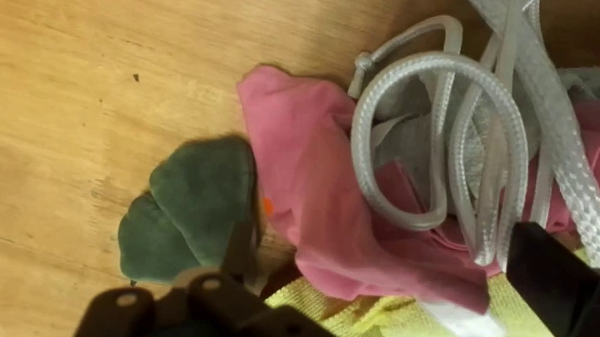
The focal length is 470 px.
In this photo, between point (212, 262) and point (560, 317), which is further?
point (212, 262)

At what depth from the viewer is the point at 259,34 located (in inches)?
10.11

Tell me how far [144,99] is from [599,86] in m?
0.239

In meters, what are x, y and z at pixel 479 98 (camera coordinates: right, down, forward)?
(0.076, -0.030, 0.202)

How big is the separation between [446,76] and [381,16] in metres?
0.061

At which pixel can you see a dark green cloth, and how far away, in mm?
(202, 195), 277 mm

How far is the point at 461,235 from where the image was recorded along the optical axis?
0.653 feet

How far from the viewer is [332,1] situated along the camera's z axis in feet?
0.808

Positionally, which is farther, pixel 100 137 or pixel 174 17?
pixel 100 137

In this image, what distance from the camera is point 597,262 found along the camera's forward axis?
0.635 feet

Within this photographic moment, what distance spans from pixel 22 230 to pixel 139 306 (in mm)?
270

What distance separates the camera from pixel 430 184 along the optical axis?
215mm

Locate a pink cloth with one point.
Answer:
(324, 195)

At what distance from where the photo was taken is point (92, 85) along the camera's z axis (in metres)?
0.279

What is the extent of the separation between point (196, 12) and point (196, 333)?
0.193 meters

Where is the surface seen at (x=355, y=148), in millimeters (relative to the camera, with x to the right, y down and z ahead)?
(22, -8, 187)

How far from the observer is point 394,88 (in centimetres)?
23.0

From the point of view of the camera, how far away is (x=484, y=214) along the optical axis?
18.6 cm

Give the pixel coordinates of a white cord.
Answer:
[502, 99]
